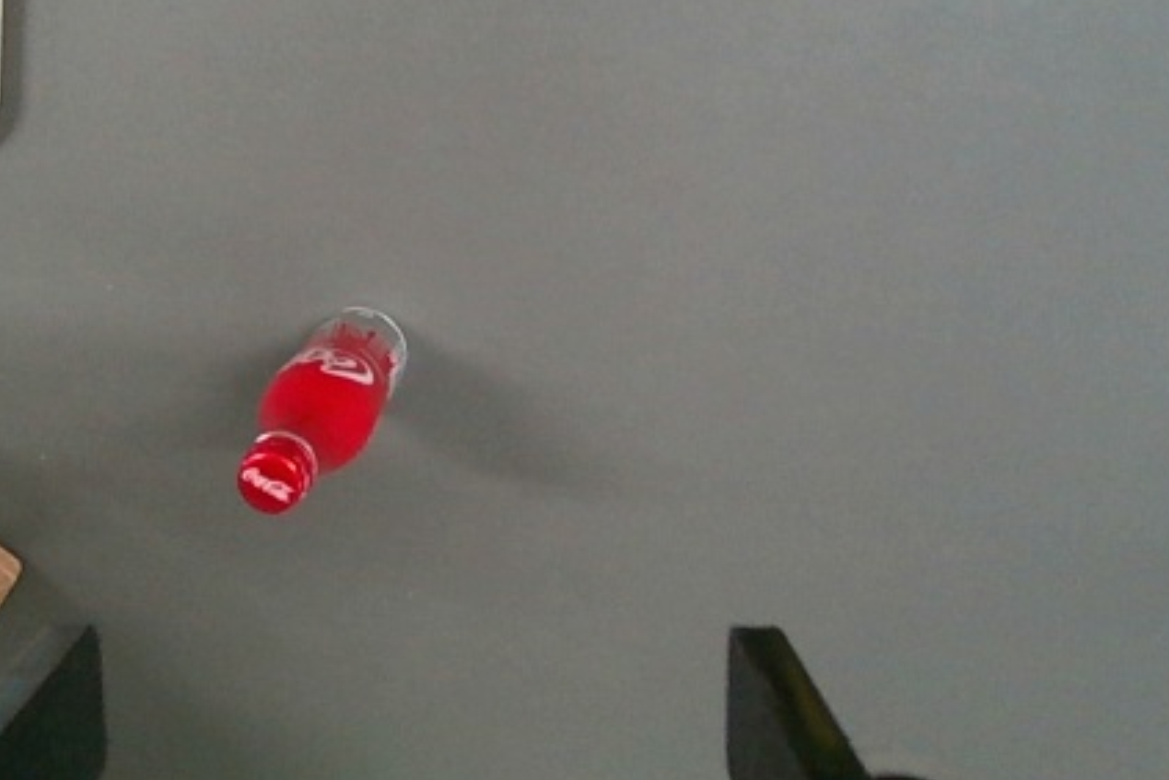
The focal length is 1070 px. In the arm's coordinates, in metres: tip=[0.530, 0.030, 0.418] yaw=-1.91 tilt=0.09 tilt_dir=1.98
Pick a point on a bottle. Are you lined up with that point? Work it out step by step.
Bottle: pixel (324, 405)
Going straight down, the gripper lands at: (506, 229)
Gap right in the picture ≈ -0.077 m
Gap up in the picture ≈ -0.059 m
Picture right, in the arm's axes = (cos(yaw), sin(yaw)) = (cos(-1.91), sin(-1.91)) = (-0.333, -0.943)
Picture up, in the arm's axes = (-sin(yaw), cos(yaw)) = (0.943, -0.333)
Move = gap right × picture right + gap up × picture up = -0.077 × (-0.333, -0.943) + (-0.059) × (0.943, -0.333) = (-0.030, 0.092) m
Target = tip + move = (0.530, 0.030) + (-0.030, 0.092) = (0.500, 0.122) m
Distance to move = √((-0.030)² + 0.092²) = 0.097 m
Lined up (within 0.02 m)? 0.097 ≥ 0.02, so no
